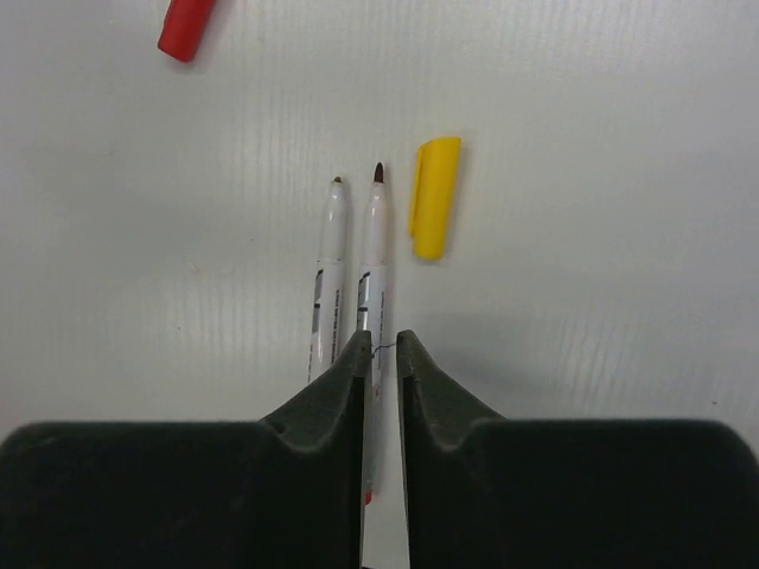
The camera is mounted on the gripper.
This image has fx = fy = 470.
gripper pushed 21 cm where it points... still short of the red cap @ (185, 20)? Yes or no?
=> no
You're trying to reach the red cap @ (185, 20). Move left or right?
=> left
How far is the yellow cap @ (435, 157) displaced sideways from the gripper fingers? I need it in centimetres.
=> 1.7 cm to the right
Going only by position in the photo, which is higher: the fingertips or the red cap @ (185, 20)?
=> the red cap @ (185, 20)
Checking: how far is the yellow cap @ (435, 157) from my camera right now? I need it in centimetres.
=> about 15.5 cm
